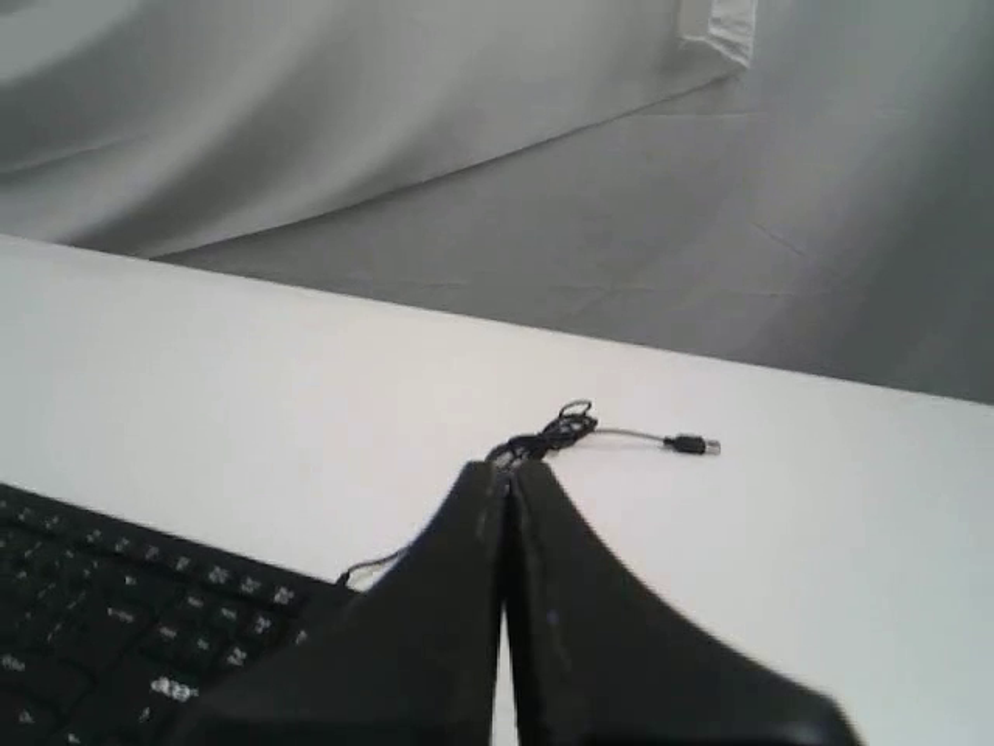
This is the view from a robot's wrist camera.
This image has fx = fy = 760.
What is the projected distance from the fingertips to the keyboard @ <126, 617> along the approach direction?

8.1 inches

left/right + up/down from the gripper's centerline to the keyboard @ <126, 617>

7.0 inches left / 7.2 inches down

